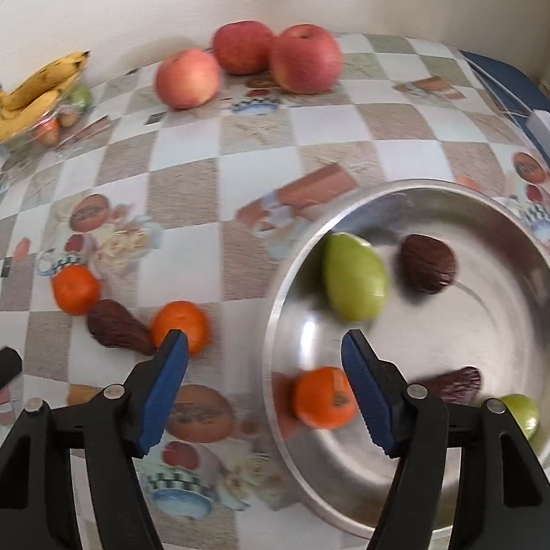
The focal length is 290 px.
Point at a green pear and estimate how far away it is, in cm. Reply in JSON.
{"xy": [354, 277], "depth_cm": 15.1}
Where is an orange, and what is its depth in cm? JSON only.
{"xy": [323, 397], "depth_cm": 13.2}
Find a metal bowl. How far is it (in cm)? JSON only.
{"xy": [501, 320], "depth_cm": 15.5}
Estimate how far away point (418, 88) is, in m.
0.262
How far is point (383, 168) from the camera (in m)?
0.208
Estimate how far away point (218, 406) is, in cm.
16.4
